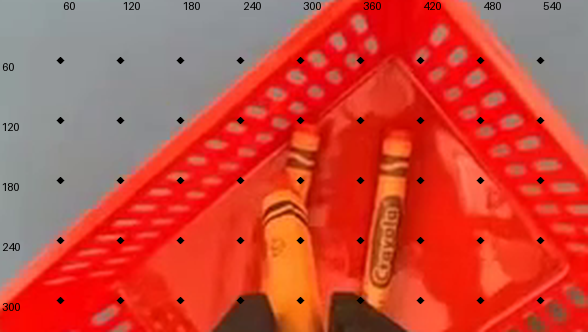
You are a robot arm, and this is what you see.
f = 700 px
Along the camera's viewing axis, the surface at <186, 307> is 24 centimetres out.
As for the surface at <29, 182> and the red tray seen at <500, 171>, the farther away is the surface at <29, 182>.
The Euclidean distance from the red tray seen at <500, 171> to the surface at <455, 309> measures 5 centimetres.
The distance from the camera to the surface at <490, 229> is 22 centimetres.
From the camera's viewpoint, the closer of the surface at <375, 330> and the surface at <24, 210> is the surface at <375, 330>.
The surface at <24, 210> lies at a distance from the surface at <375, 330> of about 19 centimetres.
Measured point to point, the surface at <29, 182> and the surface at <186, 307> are 7 centimetres apart.
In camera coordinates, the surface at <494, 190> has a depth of 22 centimetres.
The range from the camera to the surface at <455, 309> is 22 centimetres.
